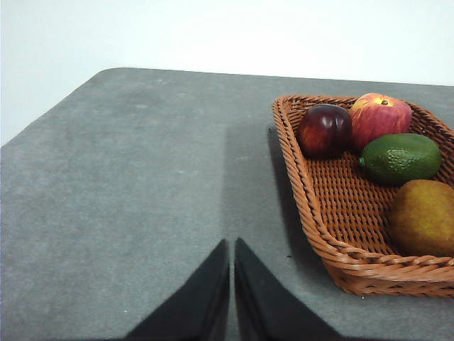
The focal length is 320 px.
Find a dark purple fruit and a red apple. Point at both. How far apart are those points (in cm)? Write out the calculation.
Dark purple fruit: at (323, 131), depth ≈ 36.0 cm
Red apple: at (380, 118), depth ≈ 36.2 cm
Gap in the image plane ≈ 6.5 cm
Depth gap = 36.2 - 36.0 = 0.2 cm
Straight-line distance = sqrt(gap in the image plane^2 + depth gap^2) = sqrt(6.5^2 + 0.2^2) = 6.5 cm
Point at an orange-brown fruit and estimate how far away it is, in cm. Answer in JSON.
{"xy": [424, 218], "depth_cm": 24.5}
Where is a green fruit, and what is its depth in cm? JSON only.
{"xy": [399, 157], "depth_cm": 32.3}
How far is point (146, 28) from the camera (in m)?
0.654
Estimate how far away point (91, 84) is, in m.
0.611
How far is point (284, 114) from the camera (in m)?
0.375
